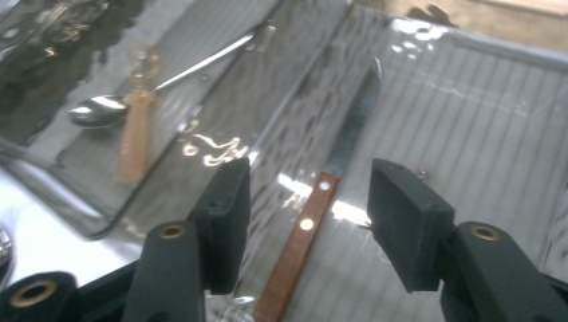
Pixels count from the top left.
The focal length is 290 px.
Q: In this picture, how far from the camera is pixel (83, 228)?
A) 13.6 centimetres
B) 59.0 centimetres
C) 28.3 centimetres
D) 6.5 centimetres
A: A
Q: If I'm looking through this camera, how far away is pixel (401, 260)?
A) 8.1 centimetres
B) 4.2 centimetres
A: A
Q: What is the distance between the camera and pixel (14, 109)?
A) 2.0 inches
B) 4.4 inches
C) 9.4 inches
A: C
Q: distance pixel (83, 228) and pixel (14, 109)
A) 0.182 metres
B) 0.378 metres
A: A
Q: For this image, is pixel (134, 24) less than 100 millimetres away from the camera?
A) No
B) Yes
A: A
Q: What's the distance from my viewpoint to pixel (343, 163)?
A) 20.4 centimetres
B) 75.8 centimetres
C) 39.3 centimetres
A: A
